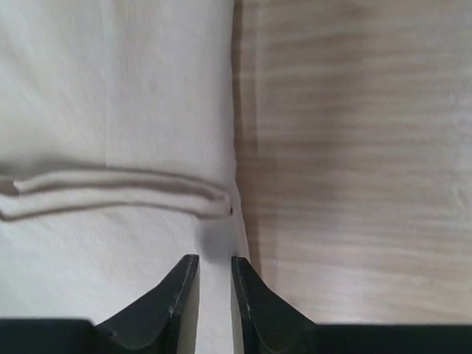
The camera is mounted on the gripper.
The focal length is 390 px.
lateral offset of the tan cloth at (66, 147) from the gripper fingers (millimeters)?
Just about 62 mm to the left.
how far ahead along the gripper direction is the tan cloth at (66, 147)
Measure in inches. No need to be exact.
The tan cloth at (66, 147): 2 in.
